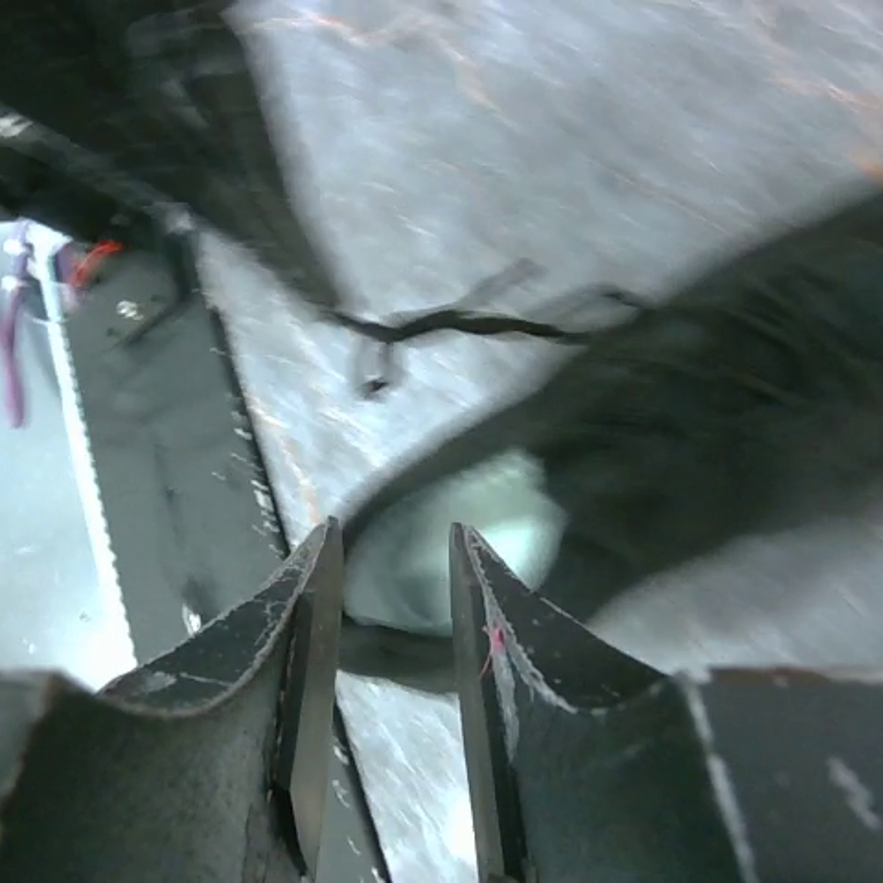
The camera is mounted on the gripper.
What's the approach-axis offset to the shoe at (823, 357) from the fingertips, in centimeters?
5.9
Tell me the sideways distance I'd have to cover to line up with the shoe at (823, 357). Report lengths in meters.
0.114 to the right
